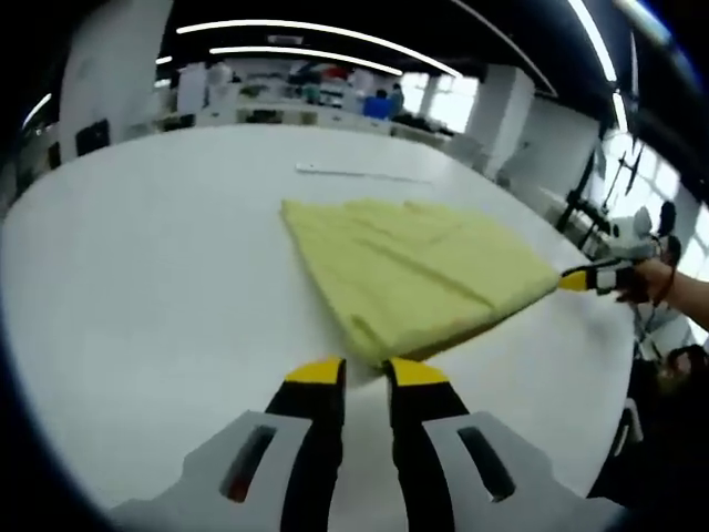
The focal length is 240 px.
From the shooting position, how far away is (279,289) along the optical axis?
166 mm

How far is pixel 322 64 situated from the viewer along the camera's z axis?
4.202m

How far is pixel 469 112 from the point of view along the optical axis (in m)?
3.873

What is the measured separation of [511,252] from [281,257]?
0.316 meters

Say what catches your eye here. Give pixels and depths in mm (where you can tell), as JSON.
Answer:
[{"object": "white table", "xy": [144, 288]}, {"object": "thin pale strip", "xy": [355, 172], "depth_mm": 418}, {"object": "folded yellow garment", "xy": [422, 266], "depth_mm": 220}]

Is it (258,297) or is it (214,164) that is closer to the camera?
(258,297)

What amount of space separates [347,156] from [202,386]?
0.522m

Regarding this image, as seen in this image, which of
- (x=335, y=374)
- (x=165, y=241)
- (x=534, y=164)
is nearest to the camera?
(x=335, y=374)

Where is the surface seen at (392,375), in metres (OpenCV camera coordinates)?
(0.013, 0.050, 0.095)

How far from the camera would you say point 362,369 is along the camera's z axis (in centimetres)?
13.1

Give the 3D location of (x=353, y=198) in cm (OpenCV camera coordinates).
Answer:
(-1.4, -8.8, 32.2)

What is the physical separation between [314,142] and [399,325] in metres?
0.586

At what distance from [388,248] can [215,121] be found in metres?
2.100

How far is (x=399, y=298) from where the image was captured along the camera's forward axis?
0.178 m

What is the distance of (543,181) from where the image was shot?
129.70 inches

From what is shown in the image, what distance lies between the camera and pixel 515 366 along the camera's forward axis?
149mm

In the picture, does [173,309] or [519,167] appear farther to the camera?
[519,167]

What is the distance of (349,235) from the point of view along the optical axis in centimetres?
23.5
